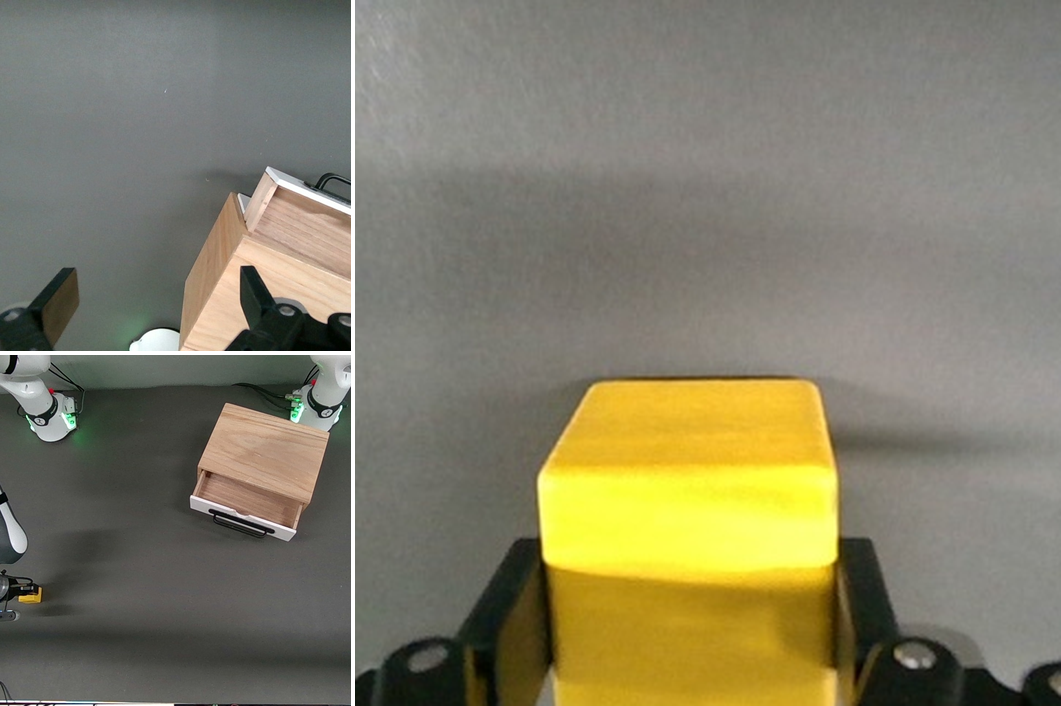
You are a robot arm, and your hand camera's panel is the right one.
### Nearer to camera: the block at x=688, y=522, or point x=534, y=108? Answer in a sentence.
In the comparison between the block at x=688, y=522 and point x=534, y=108, the closer to the camera is the block at x=688, y=522.

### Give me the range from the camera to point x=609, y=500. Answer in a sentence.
Relative to the camera, point x=609, y=500 sits at a depth of 14.6 cm.

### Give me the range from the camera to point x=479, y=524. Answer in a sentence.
Measured from the camera, point x=479, y=524 is 20.4 cm away.

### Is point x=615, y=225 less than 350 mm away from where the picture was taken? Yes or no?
yes

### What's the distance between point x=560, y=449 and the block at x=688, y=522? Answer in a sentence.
The segment joining point x=560, y=449 and the block at x=688, y=522 has a length of 2.7 cm.

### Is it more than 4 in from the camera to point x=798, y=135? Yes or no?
yes

